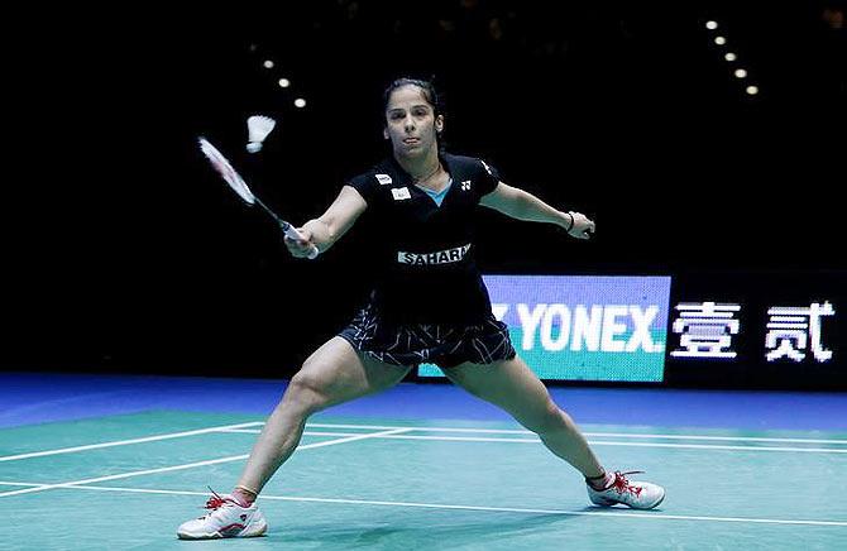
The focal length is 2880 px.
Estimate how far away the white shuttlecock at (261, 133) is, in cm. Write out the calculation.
Edge pixels: (258, 115), (258, 152)
Physical span: about 12.0 cm
Span in the image = 152 - 115 = 37 px
Distance from the camera = focal length * physical span / span in the image = 2880 * 12.0 / 37 = 934.1 cm
